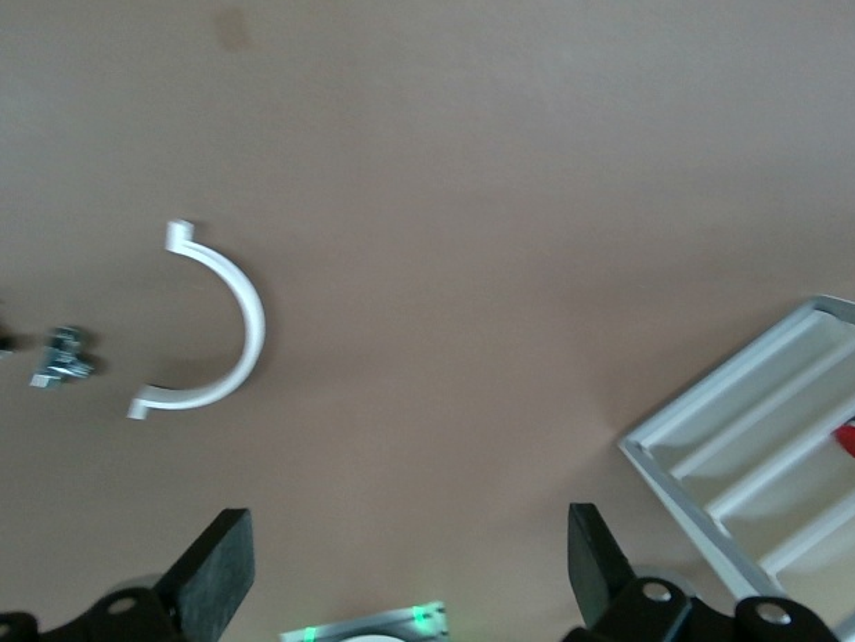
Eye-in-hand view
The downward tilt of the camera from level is 71 degrees.
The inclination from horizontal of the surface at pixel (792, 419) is 80 degrees.
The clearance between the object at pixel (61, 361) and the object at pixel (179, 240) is 4.1 cm.
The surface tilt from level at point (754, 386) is 46 degrees.
